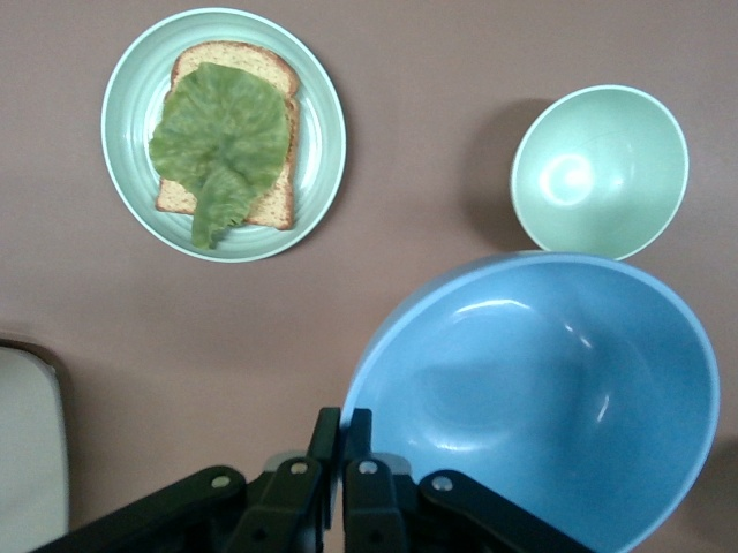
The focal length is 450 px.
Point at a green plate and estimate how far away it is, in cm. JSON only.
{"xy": [136, 89], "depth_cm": 36.7}
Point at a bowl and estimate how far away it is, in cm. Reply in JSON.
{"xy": [601, 166], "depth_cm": 37.8}
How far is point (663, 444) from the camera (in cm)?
16.3
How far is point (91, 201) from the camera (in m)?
0.397
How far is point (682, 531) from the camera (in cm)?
47.0
